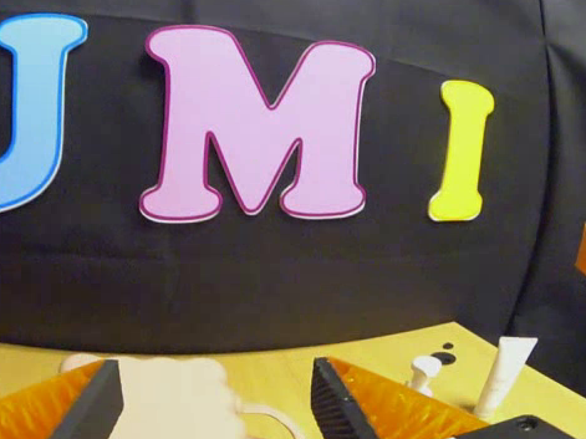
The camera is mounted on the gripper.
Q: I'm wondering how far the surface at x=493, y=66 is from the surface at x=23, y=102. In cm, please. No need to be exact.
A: Just about 91 centimetres.
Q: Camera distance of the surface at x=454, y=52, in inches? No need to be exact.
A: Close to 28 inches.
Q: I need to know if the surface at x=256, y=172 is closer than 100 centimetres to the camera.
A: yes
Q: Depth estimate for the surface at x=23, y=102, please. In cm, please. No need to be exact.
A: About 43 centimetres.
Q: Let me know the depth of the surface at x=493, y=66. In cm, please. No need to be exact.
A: Close to 76 centimetres.
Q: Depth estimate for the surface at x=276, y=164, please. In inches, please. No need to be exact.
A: 23 inches, roughly.
